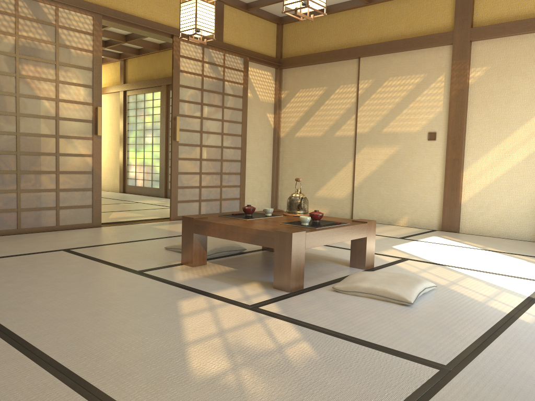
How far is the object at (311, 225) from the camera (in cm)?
315.9
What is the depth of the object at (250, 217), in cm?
350.4
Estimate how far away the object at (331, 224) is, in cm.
311.4
